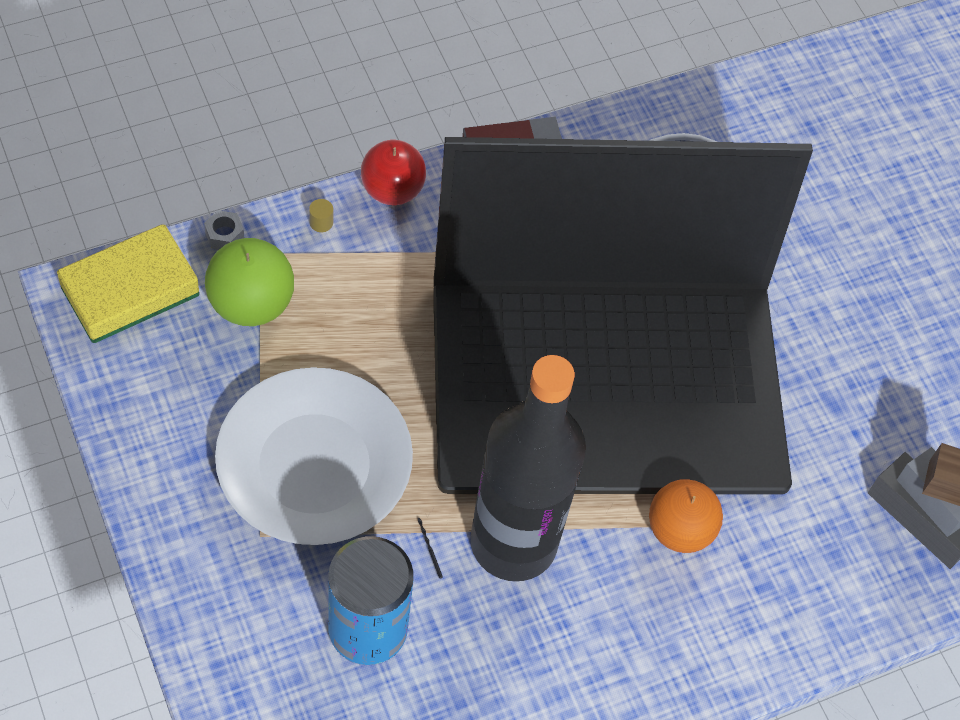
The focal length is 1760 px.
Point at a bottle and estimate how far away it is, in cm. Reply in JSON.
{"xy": [529, 477], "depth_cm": 132.4}
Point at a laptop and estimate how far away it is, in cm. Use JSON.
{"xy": [616, 303], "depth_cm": 161.9}
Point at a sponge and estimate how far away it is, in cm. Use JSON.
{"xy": [128, 283], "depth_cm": 157.4}
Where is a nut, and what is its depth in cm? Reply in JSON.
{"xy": [223, 222], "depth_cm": 163.9}
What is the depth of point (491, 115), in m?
2.530
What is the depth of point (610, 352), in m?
1.593
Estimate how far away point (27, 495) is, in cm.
219.2
